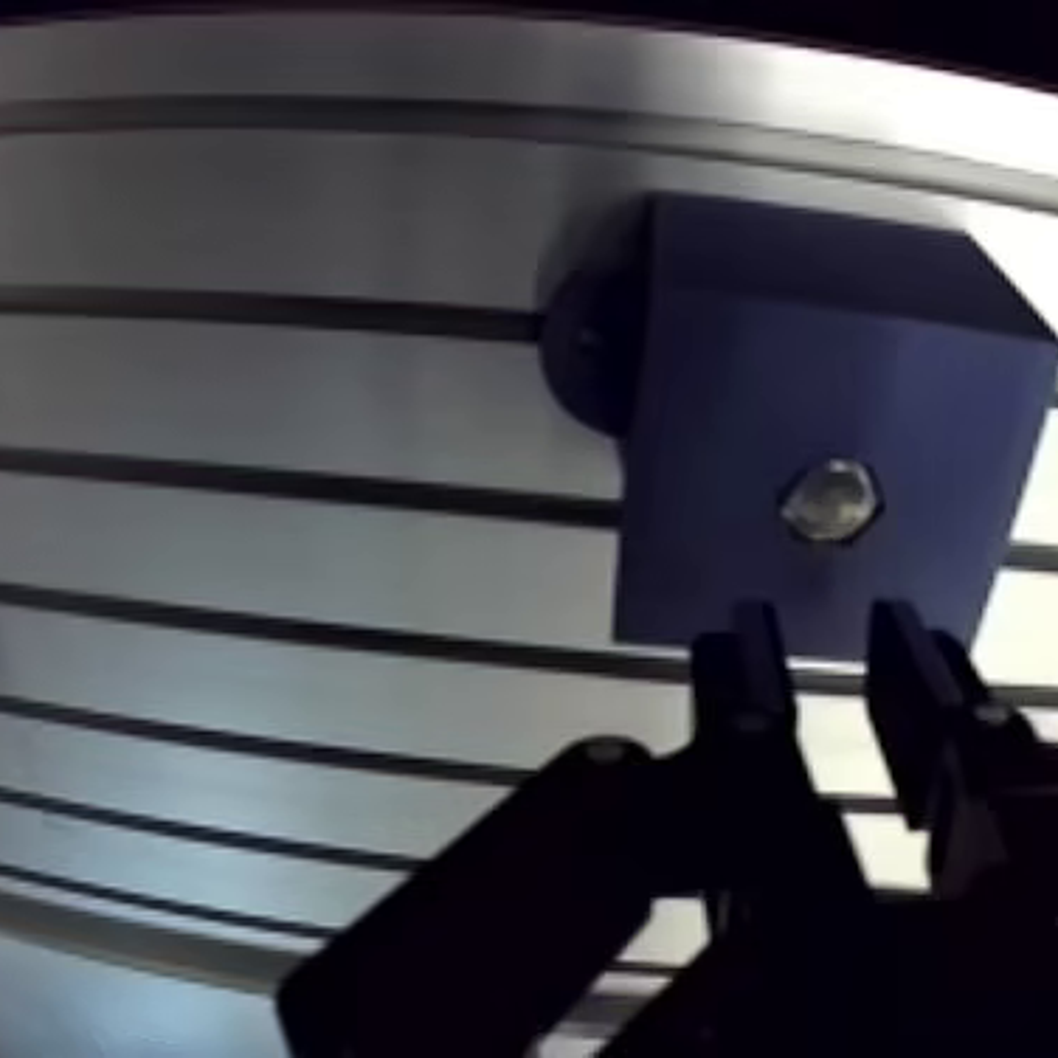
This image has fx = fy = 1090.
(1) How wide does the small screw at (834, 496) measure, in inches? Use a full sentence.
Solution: To grasp the small screw at (834, 496), the gripper must open about 0.7 in.
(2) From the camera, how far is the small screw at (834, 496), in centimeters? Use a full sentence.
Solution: The small screw at (834, 496) appears at a camera distance of 19.5 cm.
